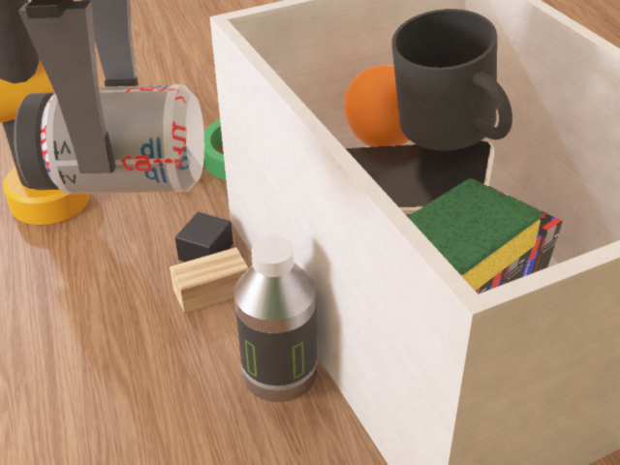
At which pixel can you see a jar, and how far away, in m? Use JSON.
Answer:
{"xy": [137, 135], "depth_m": 0.442}

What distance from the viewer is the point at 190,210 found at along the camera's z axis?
83.9 cm

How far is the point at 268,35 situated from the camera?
2.313 ft

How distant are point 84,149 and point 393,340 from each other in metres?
0.226

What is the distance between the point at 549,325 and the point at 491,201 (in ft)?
0.528

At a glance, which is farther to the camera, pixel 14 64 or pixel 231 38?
pixel 14 64

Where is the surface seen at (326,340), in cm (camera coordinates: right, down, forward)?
(1.3, 8.6, 65.4)

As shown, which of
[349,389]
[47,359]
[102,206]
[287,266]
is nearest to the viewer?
[287,266]

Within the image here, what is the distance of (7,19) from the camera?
67.8 centimetres

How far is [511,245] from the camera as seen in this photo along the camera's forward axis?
57.7cm

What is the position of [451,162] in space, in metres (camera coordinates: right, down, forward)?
(0.118, -0.058, 0.685)

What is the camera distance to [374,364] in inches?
22.54

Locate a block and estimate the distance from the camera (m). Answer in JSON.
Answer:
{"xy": [203, 237], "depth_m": 0.761}

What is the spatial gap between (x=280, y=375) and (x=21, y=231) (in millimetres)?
341

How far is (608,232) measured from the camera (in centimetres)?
68.9

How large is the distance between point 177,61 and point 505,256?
63.3 centimetres

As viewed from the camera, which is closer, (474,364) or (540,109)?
(474,364)

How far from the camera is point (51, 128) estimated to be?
446mm

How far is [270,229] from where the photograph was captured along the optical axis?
27.74 inches
